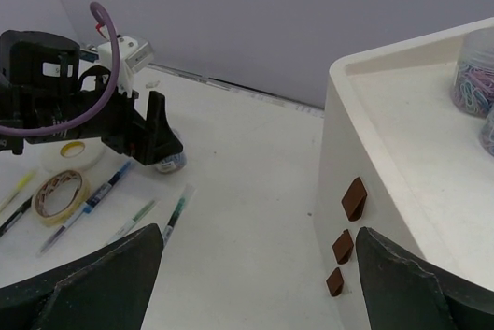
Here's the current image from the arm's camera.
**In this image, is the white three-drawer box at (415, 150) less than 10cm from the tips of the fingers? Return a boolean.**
false

